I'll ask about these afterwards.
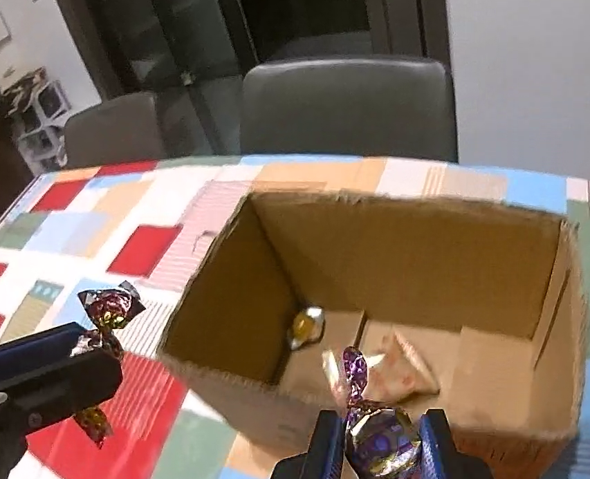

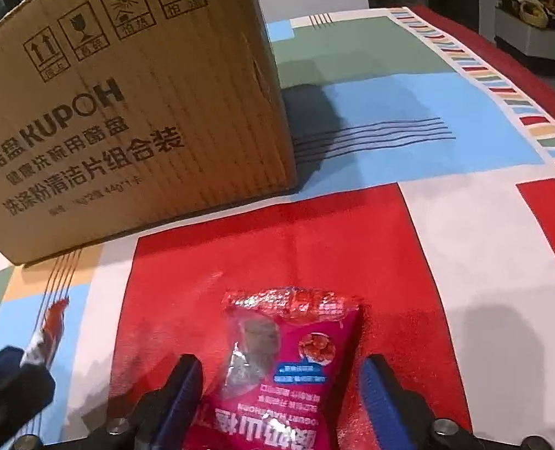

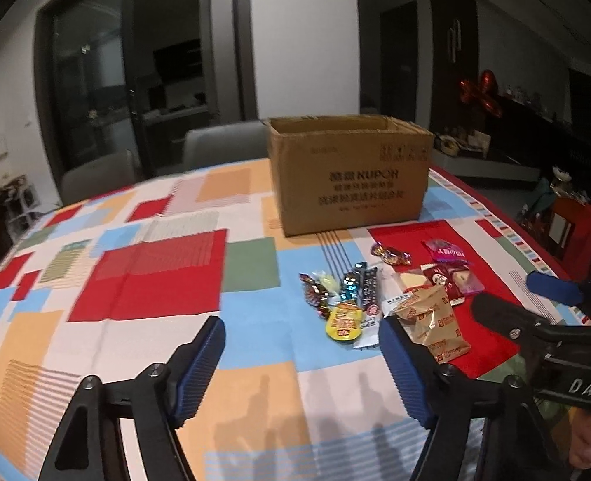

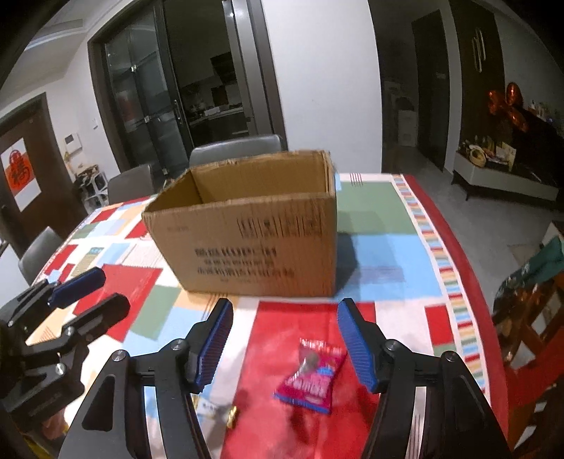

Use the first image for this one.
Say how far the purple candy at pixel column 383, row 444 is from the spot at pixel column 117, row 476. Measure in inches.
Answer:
14.5 in
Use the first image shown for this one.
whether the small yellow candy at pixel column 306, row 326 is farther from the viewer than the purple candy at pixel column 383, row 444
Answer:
yes
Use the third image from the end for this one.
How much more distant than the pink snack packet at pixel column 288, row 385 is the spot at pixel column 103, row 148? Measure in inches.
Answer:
2.1 in
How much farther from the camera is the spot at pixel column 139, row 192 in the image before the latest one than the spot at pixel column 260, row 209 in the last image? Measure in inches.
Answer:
16.0 in
